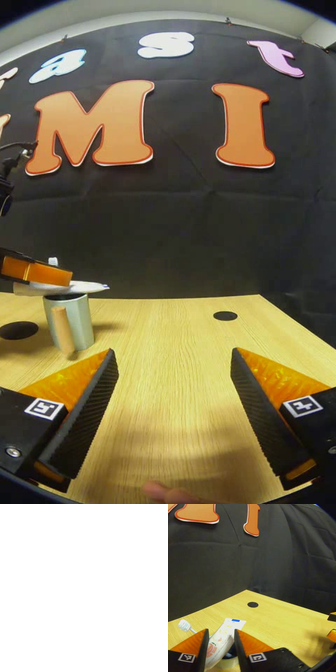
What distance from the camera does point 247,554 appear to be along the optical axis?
0.481 m

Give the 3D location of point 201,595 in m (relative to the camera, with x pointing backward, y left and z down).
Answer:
(-0.336, 0.196, 0.032)

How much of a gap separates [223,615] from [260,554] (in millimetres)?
475

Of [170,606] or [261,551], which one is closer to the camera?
[170,606]

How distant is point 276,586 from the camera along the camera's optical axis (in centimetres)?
89.0

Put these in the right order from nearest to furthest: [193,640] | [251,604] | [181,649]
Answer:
[181,649]
[193,640]
[251,604]

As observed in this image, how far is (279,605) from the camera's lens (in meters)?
0.515

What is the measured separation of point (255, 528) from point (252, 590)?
18.54 inches

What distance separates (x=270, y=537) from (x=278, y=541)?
0.344ft

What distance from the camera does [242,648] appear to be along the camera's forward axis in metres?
0.083

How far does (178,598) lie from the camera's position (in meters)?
0.246

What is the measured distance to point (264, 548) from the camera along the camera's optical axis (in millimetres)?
627

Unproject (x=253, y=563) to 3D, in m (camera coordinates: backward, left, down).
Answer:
(-0.567, -0.017, -0.171)

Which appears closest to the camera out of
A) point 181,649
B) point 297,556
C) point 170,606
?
point 181,649

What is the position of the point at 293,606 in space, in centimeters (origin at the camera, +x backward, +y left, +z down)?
(-51.6, -25.3, 11.5)

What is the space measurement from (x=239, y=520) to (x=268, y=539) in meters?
0.344

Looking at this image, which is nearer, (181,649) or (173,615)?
(181,649)

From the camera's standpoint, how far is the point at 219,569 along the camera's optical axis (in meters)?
0.360

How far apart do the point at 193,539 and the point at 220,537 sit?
11.4 centimetres

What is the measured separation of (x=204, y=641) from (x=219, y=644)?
0.143 ft

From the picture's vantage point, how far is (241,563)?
464mm

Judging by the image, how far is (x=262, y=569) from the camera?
705 millimetres

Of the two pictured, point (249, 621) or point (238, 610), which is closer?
point (249, 621)
